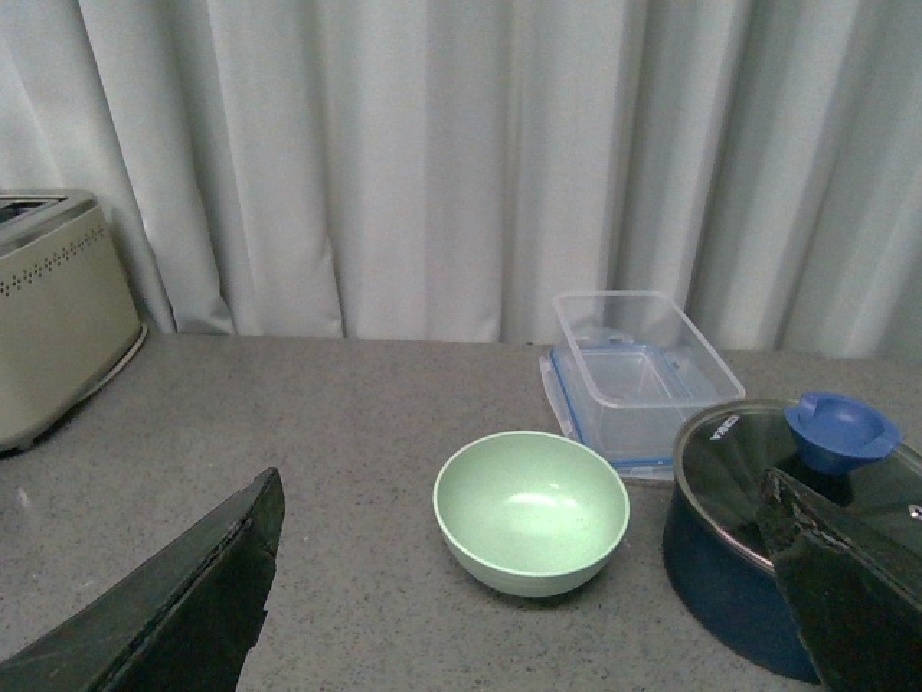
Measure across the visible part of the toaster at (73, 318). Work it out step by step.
Real size ≈ 22.0 cm
Edges: (73, 191), (73, 405)
Size in pixels = 405 − 191 = 214 px
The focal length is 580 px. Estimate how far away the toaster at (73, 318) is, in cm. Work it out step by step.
Depth = focal length × real size ÷ size in pixels = 580 × 22.0 ÷ 214 = 59.6 cm
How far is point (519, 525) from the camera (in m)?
0.434
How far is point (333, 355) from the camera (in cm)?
66.2
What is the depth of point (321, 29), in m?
0.534
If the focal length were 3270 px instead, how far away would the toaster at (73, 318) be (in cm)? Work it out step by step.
Depth = focal length × real size ÷ size in pixels = 3270 × 22.0 ÷ 214 = 336.2 cm
